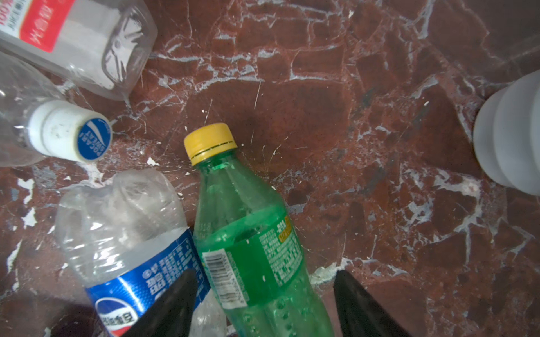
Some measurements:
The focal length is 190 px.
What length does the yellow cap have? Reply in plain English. Measured along its longest side, the yellow cap is about 1.1 in.
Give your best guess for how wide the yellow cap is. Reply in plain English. The yellow cap is approximately 0.7 in in width.
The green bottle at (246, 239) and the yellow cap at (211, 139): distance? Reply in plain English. Going straight from the green bottle at (246, 239) to the yellow cap at (211, 139) covers 2.2 in.
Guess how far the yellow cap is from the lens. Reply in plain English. The yellow cap appears at a camera distance of 4.4 in.
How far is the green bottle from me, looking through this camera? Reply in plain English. From where the picture was taken, the green bottle is about 3.8 in away.
